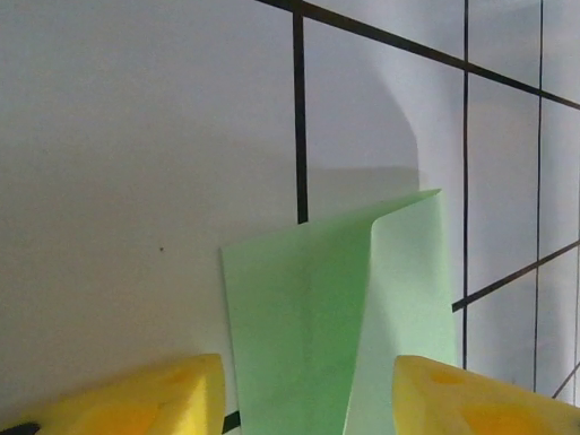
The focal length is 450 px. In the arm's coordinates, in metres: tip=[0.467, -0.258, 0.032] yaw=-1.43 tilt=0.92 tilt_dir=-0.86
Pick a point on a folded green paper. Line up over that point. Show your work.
Folded green paper: at (313, 336)
Going straight down, the gripper lands at: (247, 356)
Offset right in the picture ≈ 0.023 m
Offset up in the picture ≈ 0.000 m
Picture right, in the arm's axes = (cos(yaw), sin(yaw)) = (cos(-1.43), sin(-1.43)) = (0.140, -0.990)
Picture up, in the arm's axes = (-sin(yaw), cos(yaw)) = (0.990, 0.140)
Move = offset right × picture right + offset up × picture up = 0.023 × (0.140, -0.990) + 0.000 × (0.990, 0.140) = (0.003, -0.023) m
Goal = tip + move = (0.467, -0.258) + (0.003, -0.023) = (0.470, -0.281) m
Distance to move = √(0.003² + (-0.023)²) = 0.023 m
Lined up to begin with (within 0.02 m)? 0.023 ≥ 0.02, so no
